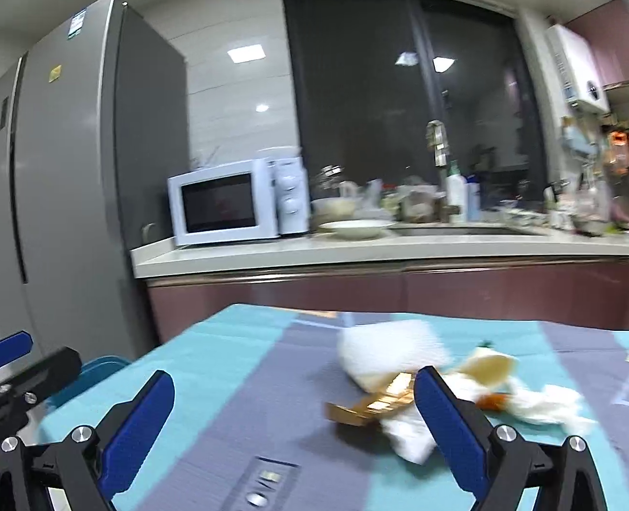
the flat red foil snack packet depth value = not in frame
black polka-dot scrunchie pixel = not visible
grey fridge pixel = (64, 189)
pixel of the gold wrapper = (375, 405)
